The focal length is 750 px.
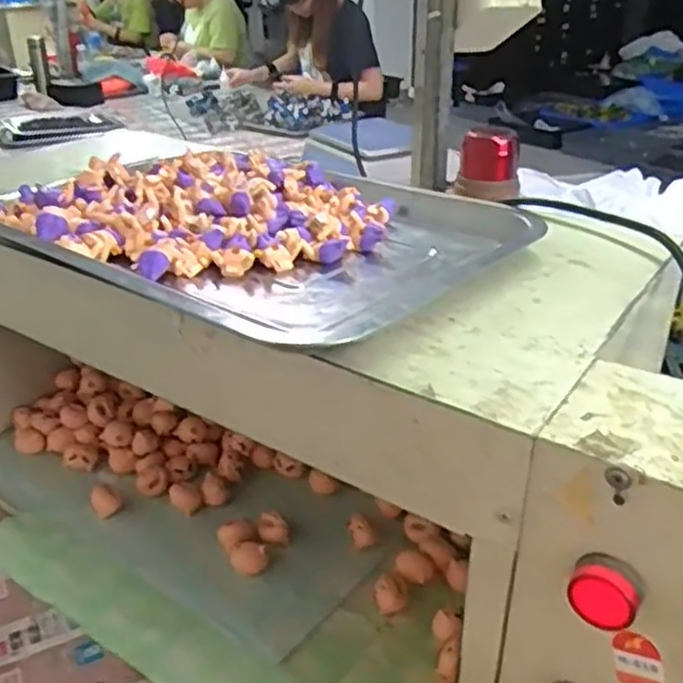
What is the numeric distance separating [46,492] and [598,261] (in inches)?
20.82

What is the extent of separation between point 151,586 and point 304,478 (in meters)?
0.175

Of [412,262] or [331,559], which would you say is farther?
[331,559]

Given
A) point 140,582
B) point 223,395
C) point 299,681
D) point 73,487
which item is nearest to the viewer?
point 223,395

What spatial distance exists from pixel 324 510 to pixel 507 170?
41.7cm

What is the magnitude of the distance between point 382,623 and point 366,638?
0.98 inches

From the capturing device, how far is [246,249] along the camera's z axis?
48.1cm

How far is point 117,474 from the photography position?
0.722 m

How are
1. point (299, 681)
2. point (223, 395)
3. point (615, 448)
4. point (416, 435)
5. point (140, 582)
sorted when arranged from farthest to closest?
point (140, 582) > point (299, 681) > point (223, 395) > point (416, 435) > point (615, 448)

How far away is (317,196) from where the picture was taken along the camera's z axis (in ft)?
1.844

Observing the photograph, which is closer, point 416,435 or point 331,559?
point 416,435

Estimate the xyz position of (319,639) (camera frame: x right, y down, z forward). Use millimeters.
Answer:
(-16, 217, 559)

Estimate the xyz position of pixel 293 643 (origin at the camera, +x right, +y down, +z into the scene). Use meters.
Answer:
(-0.035, 0.218, 0.555)

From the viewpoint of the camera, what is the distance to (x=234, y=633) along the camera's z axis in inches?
21.92

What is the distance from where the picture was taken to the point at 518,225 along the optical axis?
0.501 metres

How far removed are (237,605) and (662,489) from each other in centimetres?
37.4

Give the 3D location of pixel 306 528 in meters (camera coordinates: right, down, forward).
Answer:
(-0.031, 0.163, 0.666)

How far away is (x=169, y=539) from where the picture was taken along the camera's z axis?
2.126ft

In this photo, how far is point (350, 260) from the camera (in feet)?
1.646

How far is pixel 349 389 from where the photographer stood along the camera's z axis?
14.83 inches

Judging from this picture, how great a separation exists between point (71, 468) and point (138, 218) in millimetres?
325

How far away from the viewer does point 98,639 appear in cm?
56.9

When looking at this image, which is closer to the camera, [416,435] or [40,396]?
[416,435]
